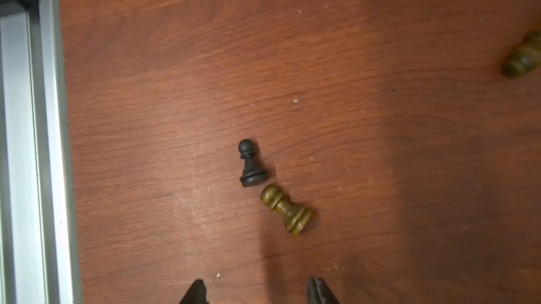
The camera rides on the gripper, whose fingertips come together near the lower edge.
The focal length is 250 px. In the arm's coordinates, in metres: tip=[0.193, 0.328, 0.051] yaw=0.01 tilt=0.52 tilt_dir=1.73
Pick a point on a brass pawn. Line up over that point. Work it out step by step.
Brass pawn: pixel (288, 210)
Where the gripper would land: (270, 256)
Error right in the image ~ 0.009 m
Error up in the image ~ 0.025 m
Image right, in the arm's axes = (cos(yaw), sin(yaw)) = (cos(0.01), sin(0.01)) = (1.000, 0.010)
Image up, in the arm's axes = (-sin(yaw), cos(yaw)) = (-0.010, 1.000)
Move = error right * image right + error up * image up = 0.009 * (1.000, 0.010) + 0.025 * (-0.010, 1.000) = (0.009, 0.025) m
Target = tip + move = (0.193, 0.328) + (0.009, 0.025) = (0.202, 0.353) m
Distance to move = sqrt(0.009**2 + 0.025**2) = 0.027 m
Already lined up (within 0.02 m)? 0.027 >= 0.02, so no
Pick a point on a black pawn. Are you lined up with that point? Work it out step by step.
Black pawn: pixel (251, 164)
Where the gripper would land: (270, 256)
Error right in the image ~ -0.011 m
Error up in the image ~ 0.048 m
Image right, in the arm's axes = (cos(yaw), sin(yaw)) = (cos(0.01), sin(0.01)) = (1.000, 0.010)
Image up, in the arm's axes = (-sin(yaw), cos(yaw)) = (-0.010, 1.000)
Move = error right * image right + error up * image up = -0.011 * (1.000, 0.010) + 0.048 * (-0.010, 1.000) = (-0.011, 0.048) m
Target = tip + move = (0.193, 0.328) + (-0.011, 0.048) = (0.182, 0.376) m
Distance to move = sqrt((-0.011)**2 + 0.048**2) = 0.049 m
Lined up (within 0.02 m)? 0.049 >= 0.02, so no
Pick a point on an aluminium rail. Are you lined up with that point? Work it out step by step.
Aluminium rail: pixel (13, 165)
Where the gripper would land: (270, 256)
Error right in the image ~ -0.169 m
Error up in the image ~ 0.046 m
Image right, in the arm's axes = (cos(yaw), sin(yaw)) = (cos(0.01), sin(0.01)) = (1.000, 0.010)
Image up, in the arm's axes = (-sin(yaw), cos(yaw)) = (-0.010, 1.000)
Move = error right * image right + error up * image up = -0.169 * (1.000, 0.010) + 0.046 * (-0.010, 1.000) = (-0.169, 0.044) m
Target = tip + move = (0.193, 0.328) + (-0.169, 0.044) = (0.024, 0.372) m
Distance to move = sqrt((-0.169)**2 + 0.044**2) = 0.175 m
Lined up (within 0.02 m)? 0.175 >= 0.02, so no
